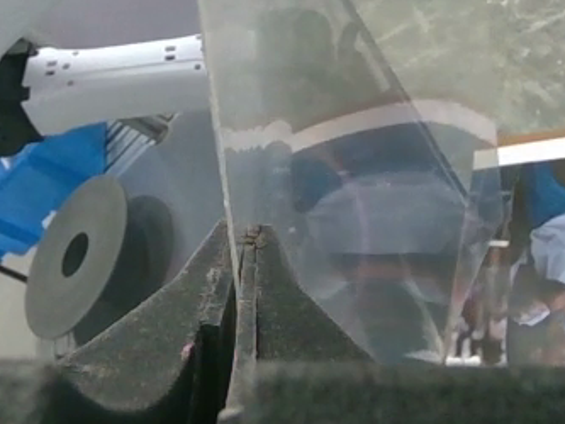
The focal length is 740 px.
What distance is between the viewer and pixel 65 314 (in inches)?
32.37

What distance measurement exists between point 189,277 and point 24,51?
0.57m

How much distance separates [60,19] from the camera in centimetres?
86.6

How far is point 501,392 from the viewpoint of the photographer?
3.3cm

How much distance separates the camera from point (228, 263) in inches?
4.60

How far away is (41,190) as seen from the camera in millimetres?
1016

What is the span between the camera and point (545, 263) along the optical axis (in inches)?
19.94

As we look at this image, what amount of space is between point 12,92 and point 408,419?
2.026ft

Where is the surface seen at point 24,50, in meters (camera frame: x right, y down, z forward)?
(-0.221, -0.139, 0.615)

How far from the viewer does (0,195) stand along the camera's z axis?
1.02 meters

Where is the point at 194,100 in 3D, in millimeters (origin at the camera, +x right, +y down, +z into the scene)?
(-75, -95, 620)

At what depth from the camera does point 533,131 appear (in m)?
0.56

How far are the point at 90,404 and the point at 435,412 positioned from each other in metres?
0.02

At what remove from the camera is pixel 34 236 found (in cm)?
107.9

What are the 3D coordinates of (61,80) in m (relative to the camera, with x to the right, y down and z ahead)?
(-0.184, -0.110, 0.604)
